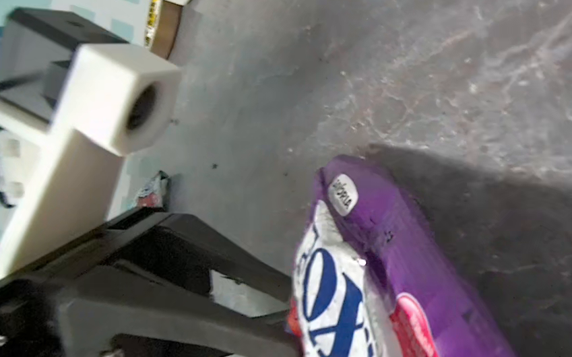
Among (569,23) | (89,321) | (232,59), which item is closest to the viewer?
(569,23)

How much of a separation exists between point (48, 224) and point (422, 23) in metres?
0.153

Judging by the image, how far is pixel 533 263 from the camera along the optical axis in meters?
0.113

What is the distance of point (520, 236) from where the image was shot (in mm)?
118

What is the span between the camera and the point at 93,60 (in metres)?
0.170

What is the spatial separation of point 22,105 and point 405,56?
139 millimetres

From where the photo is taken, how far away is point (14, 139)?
0.687 ft

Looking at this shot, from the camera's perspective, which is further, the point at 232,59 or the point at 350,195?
the point at 232,59

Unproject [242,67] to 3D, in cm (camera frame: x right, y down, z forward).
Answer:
(-2.7, -7.7, 36.0)

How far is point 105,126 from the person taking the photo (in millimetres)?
175

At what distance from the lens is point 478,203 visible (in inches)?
5.30

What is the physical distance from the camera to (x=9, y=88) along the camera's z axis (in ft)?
0.612

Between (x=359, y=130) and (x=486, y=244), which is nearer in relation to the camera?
(x=486, y=244)

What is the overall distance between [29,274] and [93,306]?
2.7 cm

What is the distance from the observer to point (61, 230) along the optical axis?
0.630 feet

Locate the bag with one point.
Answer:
[396,332]

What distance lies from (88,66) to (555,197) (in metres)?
0.153

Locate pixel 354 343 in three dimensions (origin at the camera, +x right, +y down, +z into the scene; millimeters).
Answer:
(17, 37, 107)
